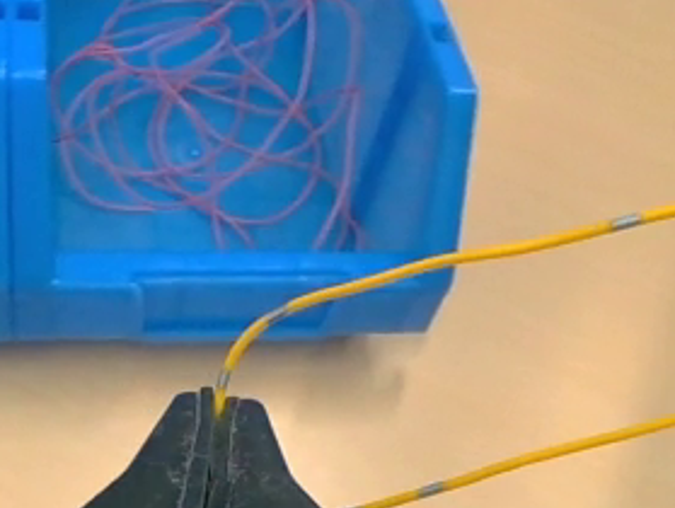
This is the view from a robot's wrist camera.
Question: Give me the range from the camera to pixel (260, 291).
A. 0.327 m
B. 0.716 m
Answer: A

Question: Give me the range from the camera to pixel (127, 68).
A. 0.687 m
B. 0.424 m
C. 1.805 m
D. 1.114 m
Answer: B

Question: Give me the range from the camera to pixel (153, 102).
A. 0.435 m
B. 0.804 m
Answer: A

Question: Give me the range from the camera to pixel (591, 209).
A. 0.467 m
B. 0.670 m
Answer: A

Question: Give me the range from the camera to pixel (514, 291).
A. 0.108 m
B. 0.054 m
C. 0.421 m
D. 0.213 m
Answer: C

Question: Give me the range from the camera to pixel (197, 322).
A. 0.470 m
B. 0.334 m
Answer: B

